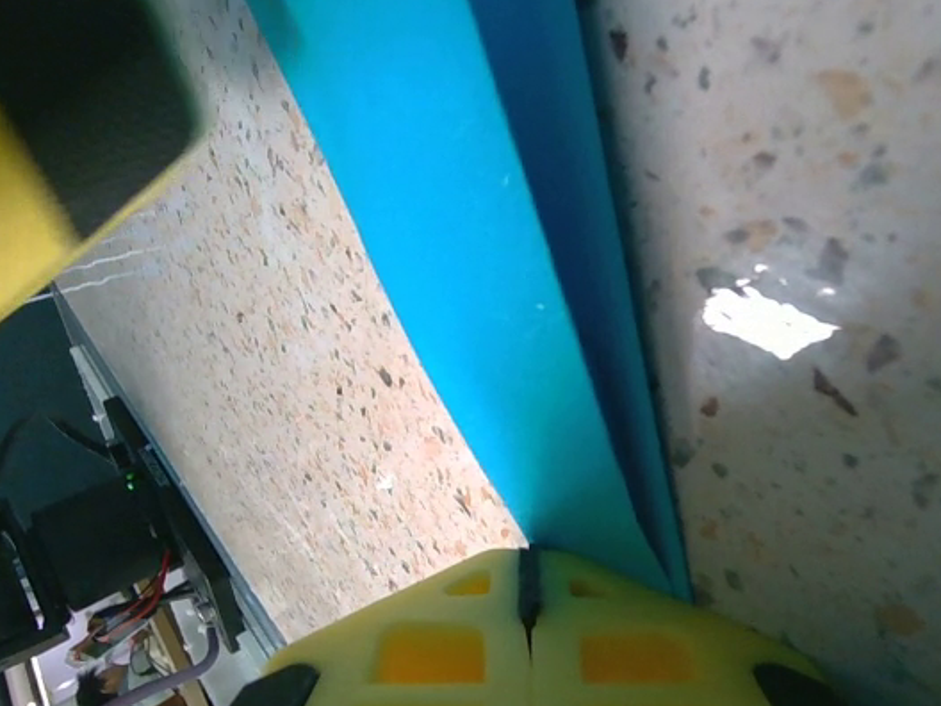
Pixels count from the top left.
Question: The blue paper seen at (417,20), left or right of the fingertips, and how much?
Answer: left: 0.01 m

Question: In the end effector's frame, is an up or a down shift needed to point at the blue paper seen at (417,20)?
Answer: up

